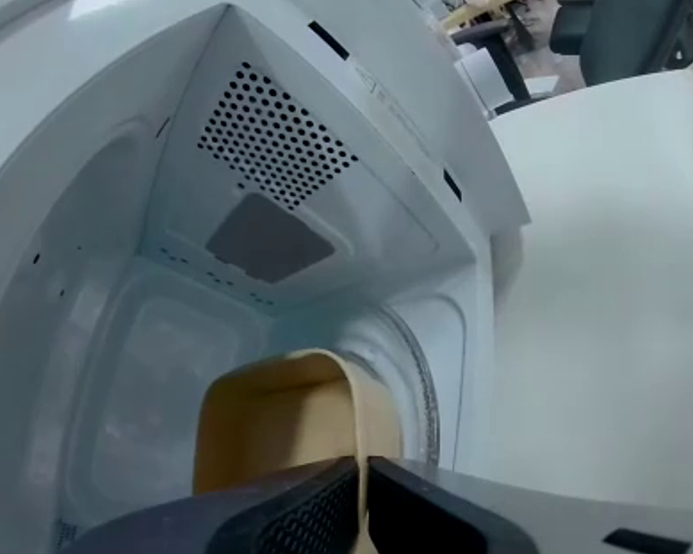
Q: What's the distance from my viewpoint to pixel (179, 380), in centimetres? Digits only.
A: 23.9
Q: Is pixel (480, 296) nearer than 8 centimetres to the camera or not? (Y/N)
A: N
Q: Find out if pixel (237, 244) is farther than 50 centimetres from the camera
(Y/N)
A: N
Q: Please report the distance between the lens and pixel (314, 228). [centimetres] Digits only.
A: 17.2
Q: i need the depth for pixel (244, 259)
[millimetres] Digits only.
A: 221
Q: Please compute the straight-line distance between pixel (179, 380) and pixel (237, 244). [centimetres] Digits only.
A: 15.9
